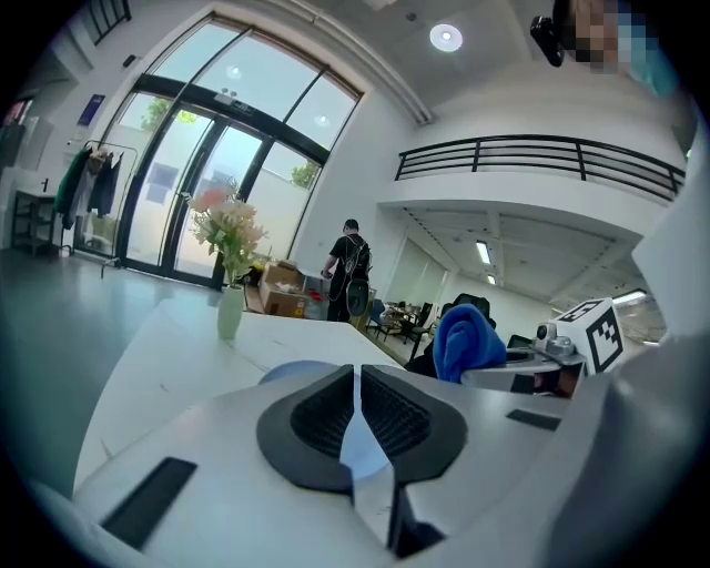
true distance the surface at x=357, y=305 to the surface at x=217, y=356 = 1.8m
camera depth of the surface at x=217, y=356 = 0.3m
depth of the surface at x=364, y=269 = 2.1m
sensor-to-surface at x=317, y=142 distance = 2.3m
